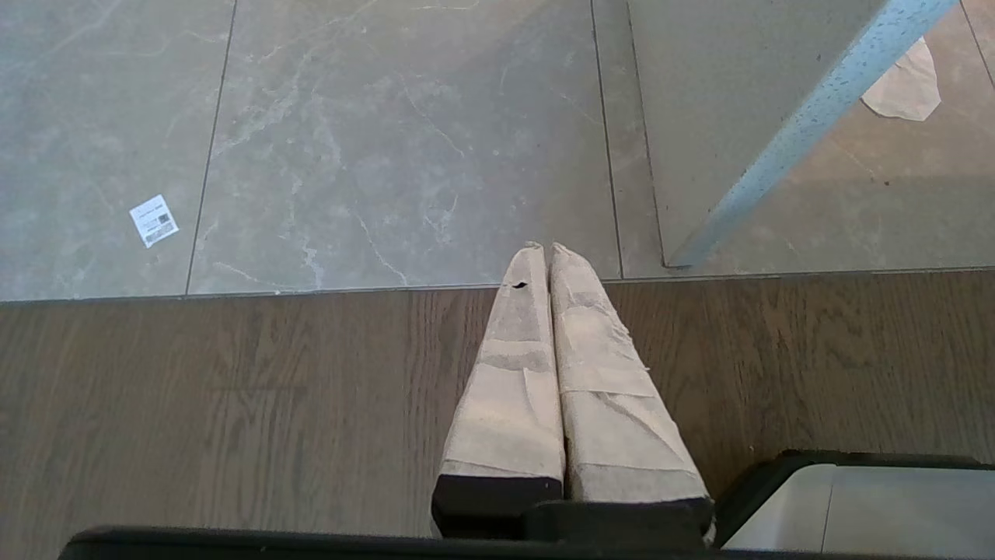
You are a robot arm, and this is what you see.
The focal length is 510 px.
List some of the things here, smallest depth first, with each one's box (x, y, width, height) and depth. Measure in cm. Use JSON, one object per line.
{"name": "white paper label", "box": [130, 194, 49, 54], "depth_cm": 75.6}
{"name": "beige paper scrap", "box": [861, 37, 80, 84], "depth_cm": 79.4}

